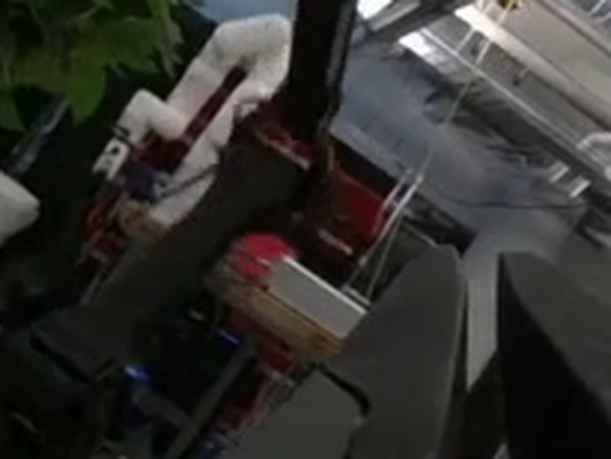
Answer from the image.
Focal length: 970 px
For this photo, is the spot at pixel (230, 183) or the spot at pixel (314, 332) closer to the camera? Use a full sentence. Looking at the spot at pixel (230, 183) and the spot at pixel (314, 332), the camera sits closer to the spot at pixel (230, 183).
depth from camera for the spot at pixel (397, 153)
Use a full sentence. The distance from the camera to the spot at pixel (397, 153) is 5.06 m.
What's the range from the camera to the spot at pixel (105, 323)? Use a full sentence. The spot at pixel (105, 323) has a depth from the camera of 0.74 m.
What's the distance to the spot at pixel (156, 168) from the camera position? Use a full sentence. The camera is separated from the spot at pixel (156, 168) by 2.66 m.
Camera-wise, the spot at pixel (138, 347) or the spot at pixel (52, 269), which is closer? Use a full sentence. Weighing the spot at pixel (138, 347) against the spot at pixel (52, 269) for camera distance, the nearer is the spot at pixel (138, 347).
what is distance between the spot at pixel (397, 153) and the spot at pixel (52, 269)
Use a full sentence. The spot at pixel (52, 269) lies at a distance from the spot at pixel (397, 153) of about 1.97 m.
How far is the spot at pixel (156, 168) located from the spot at pixel (314, 332)? Use a full sentence. Measured point to point, the spot at pixel (156, 168) and the spot at pixel (314, 332) are 0.62 m apart.
